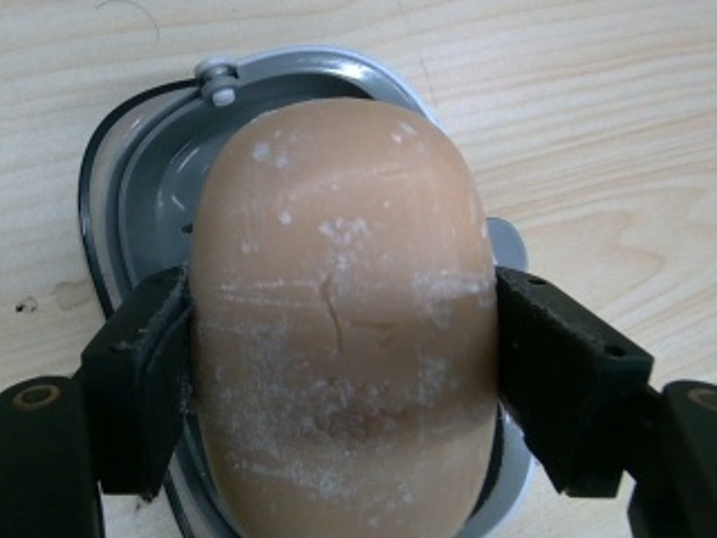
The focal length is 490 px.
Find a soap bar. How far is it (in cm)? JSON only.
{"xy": [341, 281], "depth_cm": 7.8}
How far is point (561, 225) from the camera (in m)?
0.185
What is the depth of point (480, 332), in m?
0.085
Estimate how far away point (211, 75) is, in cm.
12.4
